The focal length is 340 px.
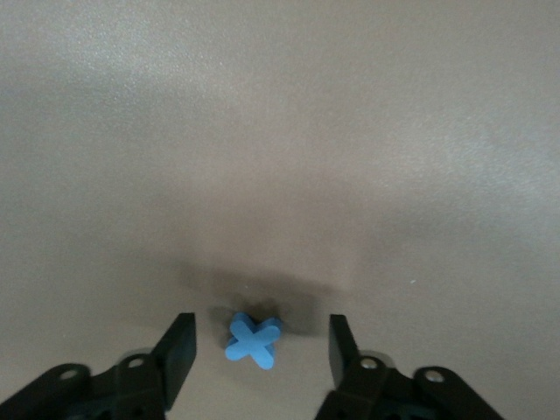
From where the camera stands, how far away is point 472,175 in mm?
151

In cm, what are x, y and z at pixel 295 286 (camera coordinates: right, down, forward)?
(0.6, 3.5, 16.4)

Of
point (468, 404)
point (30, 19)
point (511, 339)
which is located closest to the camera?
point (468, 404)

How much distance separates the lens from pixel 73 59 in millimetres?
146

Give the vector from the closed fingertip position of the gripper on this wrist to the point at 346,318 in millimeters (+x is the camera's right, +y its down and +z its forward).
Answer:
(42, -11, 3)

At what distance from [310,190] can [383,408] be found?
0.292ft

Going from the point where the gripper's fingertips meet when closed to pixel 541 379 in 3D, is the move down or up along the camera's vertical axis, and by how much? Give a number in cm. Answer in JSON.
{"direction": "down", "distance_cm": 2.1}

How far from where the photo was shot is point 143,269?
0.165 meters

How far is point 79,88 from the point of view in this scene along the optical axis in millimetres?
148

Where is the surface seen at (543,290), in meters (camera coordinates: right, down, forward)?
(0.125, 0.036, 0.161)

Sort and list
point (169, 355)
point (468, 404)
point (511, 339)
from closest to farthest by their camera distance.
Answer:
point (468, 404) → point (169, 355) → point (511, 339)

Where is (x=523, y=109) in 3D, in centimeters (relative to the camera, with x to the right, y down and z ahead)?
(10.4, -4.5, 14.5)

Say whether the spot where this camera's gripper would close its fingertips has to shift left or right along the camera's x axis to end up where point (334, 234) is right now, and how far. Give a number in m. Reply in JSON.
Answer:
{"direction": "right", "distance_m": 0.034}

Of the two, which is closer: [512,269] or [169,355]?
[169,355]

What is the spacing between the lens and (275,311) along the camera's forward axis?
16.7 cm

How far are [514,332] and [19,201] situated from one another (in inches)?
9.76

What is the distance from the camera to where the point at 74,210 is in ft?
0.524

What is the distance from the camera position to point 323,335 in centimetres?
16.9

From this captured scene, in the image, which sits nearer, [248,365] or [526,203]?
[526,203]

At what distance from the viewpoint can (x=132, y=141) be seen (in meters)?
0.152

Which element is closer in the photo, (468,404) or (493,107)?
(468,404)

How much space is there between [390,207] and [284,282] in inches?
2.39

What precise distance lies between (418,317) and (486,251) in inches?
1.75

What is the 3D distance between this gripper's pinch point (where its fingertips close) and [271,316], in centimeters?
1.3

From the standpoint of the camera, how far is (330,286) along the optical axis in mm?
164

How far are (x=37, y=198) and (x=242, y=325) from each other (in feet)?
0.375

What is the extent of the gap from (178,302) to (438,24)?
0.171 meters
